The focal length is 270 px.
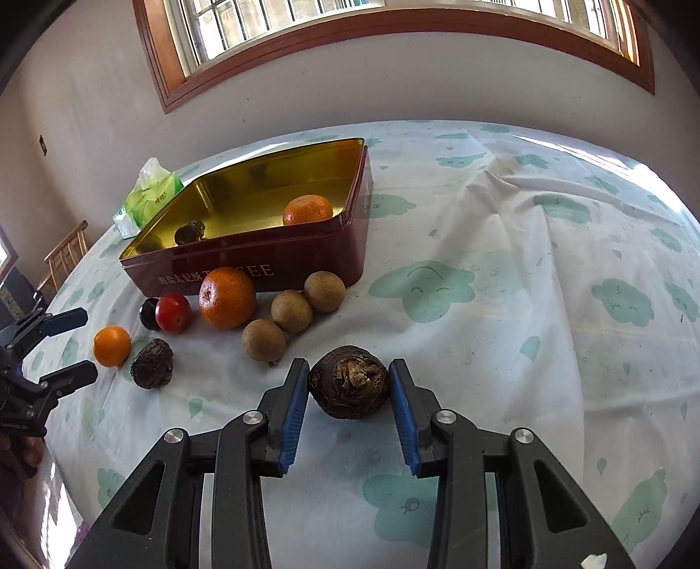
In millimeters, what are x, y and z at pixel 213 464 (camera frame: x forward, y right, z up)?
(62, -41, -50)

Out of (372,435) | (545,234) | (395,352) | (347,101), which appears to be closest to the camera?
(372,435)

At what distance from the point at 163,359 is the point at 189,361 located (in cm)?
2.0

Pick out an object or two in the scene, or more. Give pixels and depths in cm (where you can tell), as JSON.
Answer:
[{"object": "dark water chestnut", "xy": [190, 232]}, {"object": "red tomato", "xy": [174, 312], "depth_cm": 16.6}, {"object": "wooden chair", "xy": [65, 253]}, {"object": "green tissue pack", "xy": [146, 197], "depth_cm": 34.8}, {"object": "mandarin", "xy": [308, 209], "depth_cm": 20.0}, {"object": "red tin box", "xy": [244, 262], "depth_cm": 16.9}]

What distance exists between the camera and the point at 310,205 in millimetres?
201

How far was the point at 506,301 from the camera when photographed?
14.1 cm

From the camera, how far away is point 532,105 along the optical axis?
39.7cm

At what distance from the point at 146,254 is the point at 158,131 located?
3.182 feet

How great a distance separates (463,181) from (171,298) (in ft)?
0.90

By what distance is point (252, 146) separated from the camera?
0.54m

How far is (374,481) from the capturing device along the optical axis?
0.10 m

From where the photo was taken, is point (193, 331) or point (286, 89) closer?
point (193, 331)

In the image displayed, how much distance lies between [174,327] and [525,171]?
1.312 feet

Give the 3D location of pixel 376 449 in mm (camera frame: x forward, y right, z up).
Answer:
(106, 12, -67)

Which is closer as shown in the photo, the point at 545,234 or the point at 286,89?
the point at 545,234

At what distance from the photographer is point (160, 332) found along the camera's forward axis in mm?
182

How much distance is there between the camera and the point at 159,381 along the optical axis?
14.1 cm

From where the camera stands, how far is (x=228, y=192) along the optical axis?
0.32 metres
